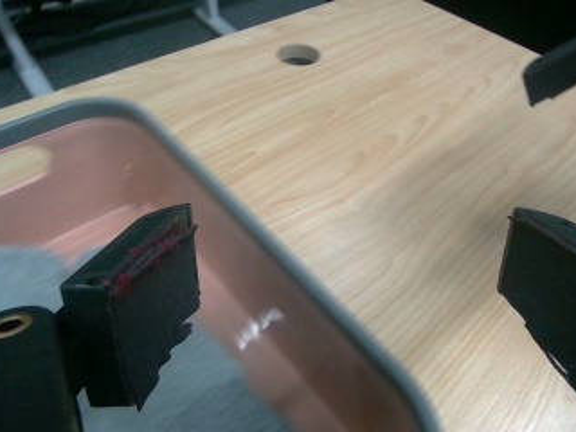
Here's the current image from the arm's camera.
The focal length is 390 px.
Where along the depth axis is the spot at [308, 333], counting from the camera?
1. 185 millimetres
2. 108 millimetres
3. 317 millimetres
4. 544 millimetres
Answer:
1. 185 millimetres
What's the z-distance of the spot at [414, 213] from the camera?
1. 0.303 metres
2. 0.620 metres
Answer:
1. 0.303 metres
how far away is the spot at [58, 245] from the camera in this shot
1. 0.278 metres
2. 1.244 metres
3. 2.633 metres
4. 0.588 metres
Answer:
1. 0.278 metres
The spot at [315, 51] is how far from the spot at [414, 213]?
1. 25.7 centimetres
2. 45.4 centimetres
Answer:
1. 25.7 centimetres
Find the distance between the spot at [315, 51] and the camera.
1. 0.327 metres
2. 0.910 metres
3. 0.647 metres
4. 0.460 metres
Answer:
4. 0.460 metres
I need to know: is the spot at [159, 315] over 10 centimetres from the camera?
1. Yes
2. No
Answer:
2. No
